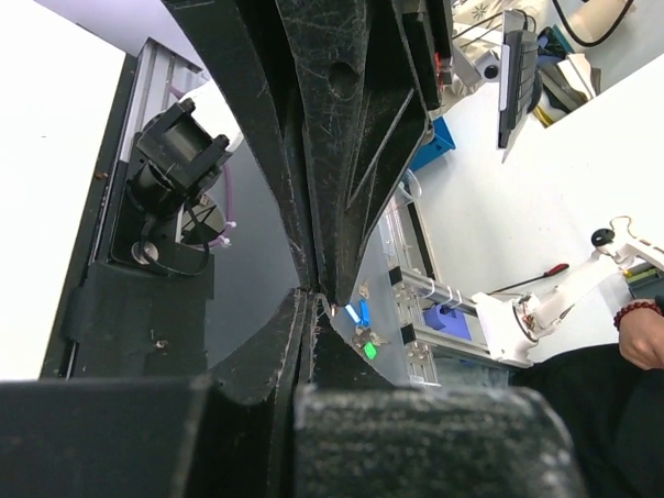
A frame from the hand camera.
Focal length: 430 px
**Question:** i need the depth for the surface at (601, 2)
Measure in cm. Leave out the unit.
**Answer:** 240.2

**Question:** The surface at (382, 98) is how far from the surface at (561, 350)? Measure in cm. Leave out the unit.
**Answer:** 214.7

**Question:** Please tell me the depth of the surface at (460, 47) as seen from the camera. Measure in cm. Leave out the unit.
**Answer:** 74.1

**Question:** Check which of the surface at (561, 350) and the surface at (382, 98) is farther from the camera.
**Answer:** surface at (561, 350)

